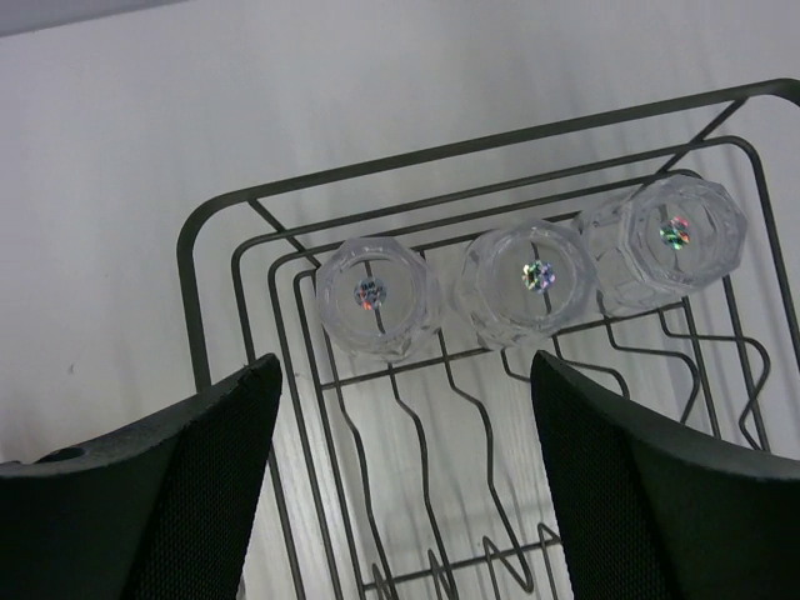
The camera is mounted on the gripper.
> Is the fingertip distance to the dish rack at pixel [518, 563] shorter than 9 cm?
no
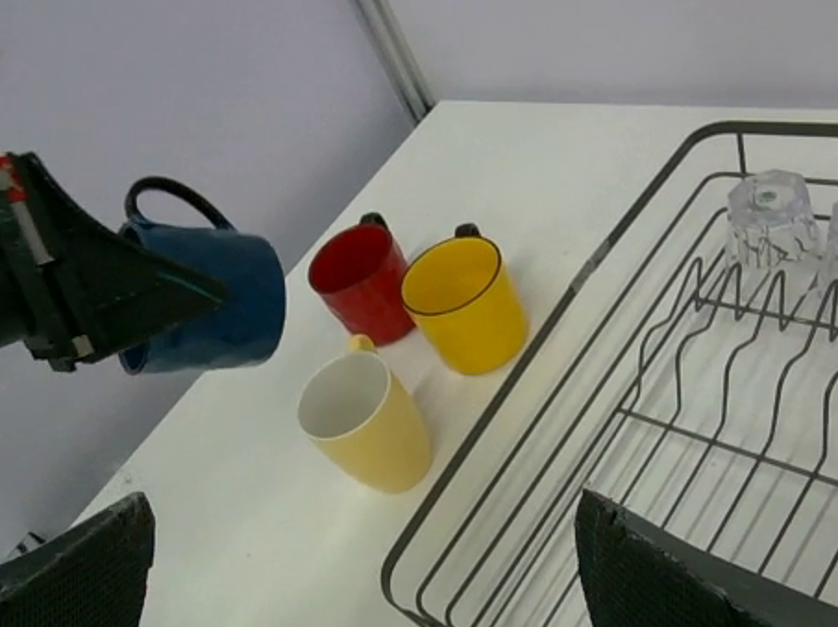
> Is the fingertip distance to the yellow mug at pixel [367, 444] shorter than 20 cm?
no
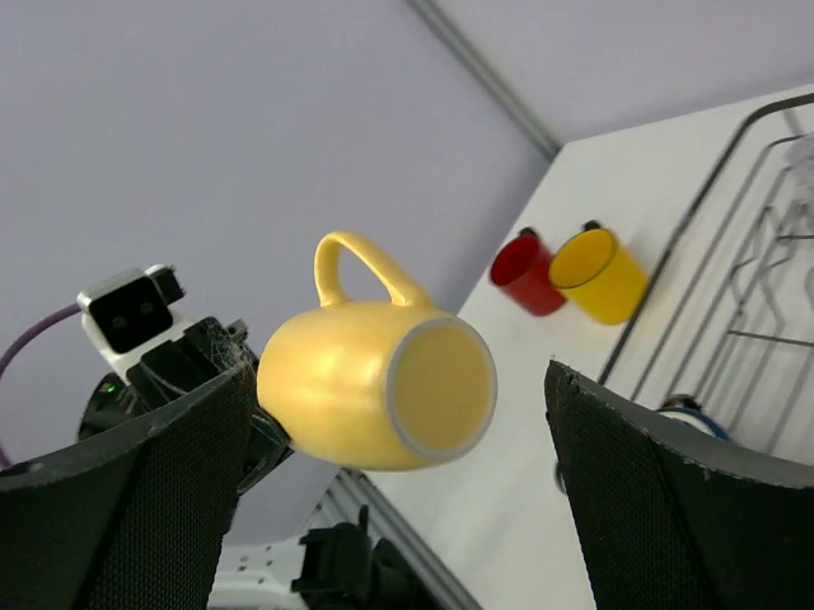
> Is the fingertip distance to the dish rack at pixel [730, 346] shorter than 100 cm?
yes
